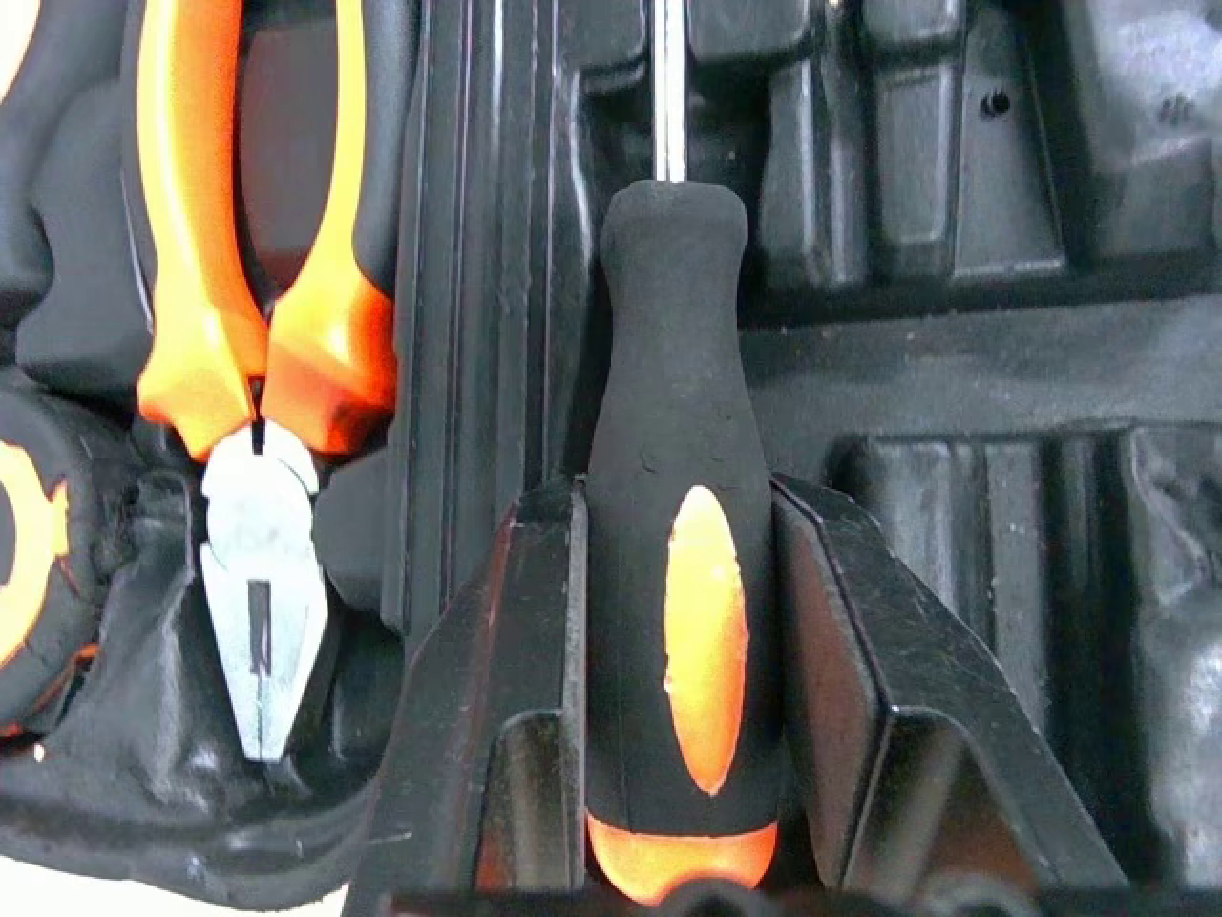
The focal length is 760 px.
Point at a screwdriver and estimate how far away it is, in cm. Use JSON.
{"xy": [684, 575], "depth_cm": 7.4}
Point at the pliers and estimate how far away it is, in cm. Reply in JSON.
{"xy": [260, 344], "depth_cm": 11.1}
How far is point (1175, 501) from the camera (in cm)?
8.1
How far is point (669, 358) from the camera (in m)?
0.082
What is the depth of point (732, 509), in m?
0.077
